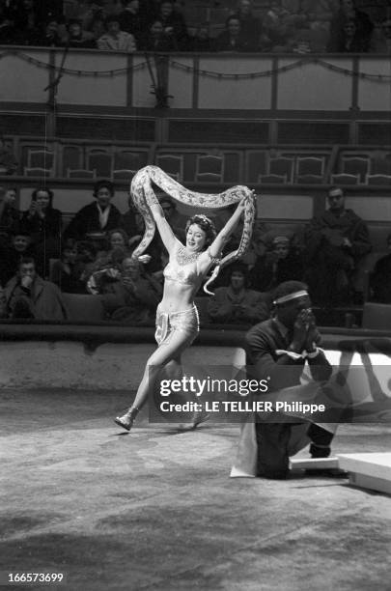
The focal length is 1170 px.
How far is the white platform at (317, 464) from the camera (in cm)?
828.1
